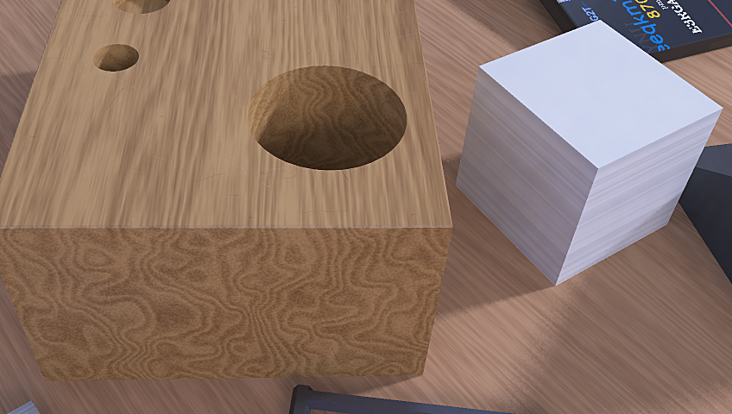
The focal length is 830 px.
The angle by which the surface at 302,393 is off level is 0 deg.
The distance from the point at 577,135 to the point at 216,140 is 9.7 centimeters.
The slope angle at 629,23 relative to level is 9 deg.
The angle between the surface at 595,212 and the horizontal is 90 deg.
